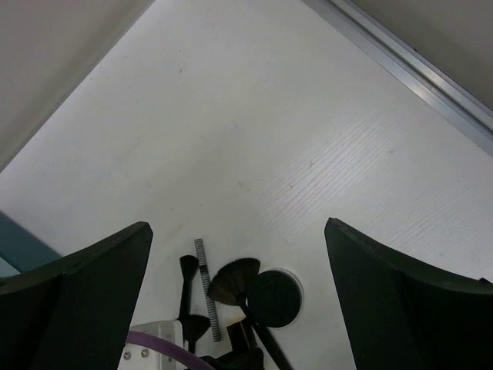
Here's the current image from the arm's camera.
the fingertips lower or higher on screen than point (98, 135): lower
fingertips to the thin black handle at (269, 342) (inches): 10.4
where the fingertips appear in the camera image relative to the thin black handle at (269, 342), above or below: above
